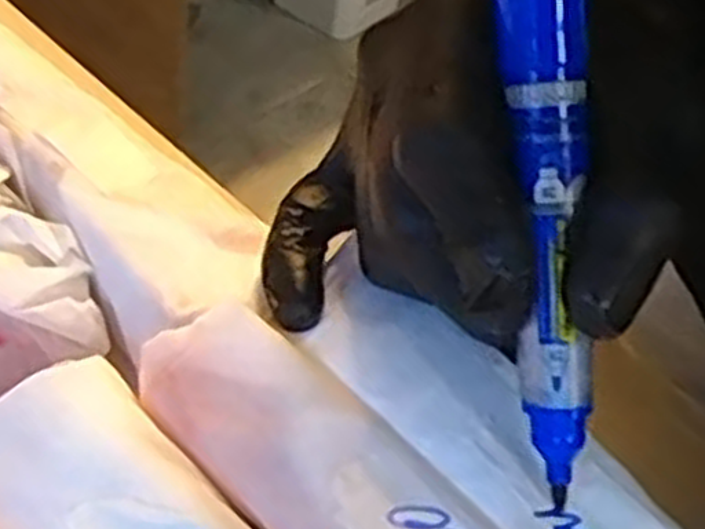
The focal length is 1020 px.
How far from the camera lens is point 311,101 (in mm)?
1797

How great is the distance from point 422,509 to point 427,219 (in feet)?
0.22

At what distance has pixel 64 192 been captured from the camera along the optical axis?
307mm

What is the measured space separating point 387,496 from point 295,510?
0.02m

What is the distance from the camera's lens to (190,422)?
9.93 inches

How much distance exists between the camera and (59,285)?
28.5 centimetres

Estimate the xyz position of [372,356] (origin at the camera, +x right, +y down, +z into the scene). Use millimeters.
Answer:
(4, 24, 274)

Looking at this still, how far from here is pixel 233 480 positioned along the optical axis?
0.808 ft

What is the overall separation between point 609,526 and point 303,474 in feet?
0.24

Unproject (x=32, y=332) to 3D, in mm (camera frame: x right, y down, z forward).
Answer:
(-92, 19, 282)

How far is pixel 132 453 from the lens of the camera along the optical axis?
0.774 feet

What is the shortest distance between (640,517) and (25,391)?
153 mm

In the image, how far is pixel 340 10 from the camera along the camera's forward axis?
1872mm

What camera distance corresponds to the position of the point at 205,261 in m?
0.29

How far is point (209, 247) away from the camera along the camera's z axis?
297mm

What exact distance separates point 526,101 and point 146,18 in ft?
4.77

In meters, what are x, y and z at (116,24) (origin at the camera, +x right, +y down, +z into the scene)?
(-0.376, -0.382, 1.575)
